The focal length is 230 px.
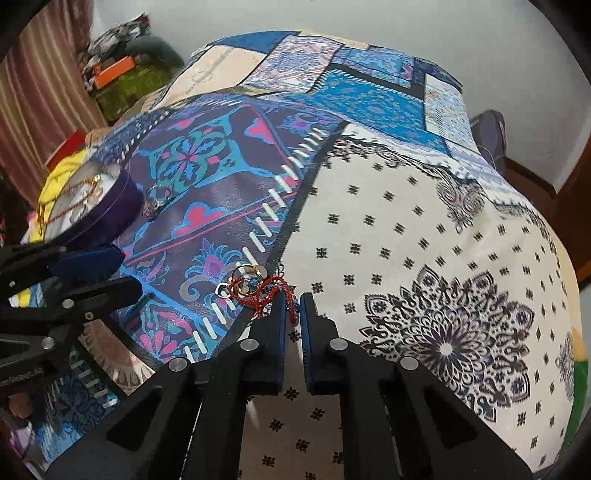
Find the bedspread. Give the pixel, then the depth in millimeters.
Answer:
[406, 222], 131 millimeters

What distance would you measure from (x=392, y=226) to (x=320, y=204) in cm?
4.7

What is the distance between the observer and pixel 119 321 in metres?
0.113

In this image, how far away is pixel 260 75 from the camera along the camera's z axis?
1.352ft

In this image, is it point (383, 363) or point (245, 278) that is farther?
point (245, 278)

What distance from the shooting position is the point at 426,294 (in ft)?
0.366

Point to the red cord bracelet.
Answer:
[259,290]

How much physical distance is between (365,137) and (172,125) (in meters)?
0.196

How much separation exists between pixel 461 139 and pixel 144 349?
1.712ft

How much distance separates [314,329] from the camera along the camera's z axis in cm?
8.9

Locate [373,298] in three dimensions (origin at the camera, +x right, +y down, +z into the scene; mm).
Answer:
(48, 30, 119)

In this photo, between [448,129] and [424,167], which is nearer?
[424,167]

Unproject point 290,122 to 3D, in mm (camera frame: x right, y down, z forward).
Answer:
(2, -107, 180)

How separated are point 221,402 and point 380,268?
10.8 centimetres

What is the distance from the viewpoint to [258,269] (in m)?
0.133

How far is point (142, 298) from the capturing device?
4.86 inches

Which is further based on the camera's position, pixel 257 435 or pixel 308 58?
pixel 308 58

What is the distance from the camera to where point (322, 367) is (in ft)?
0.228

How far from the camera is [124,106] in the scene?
1033 millimetres
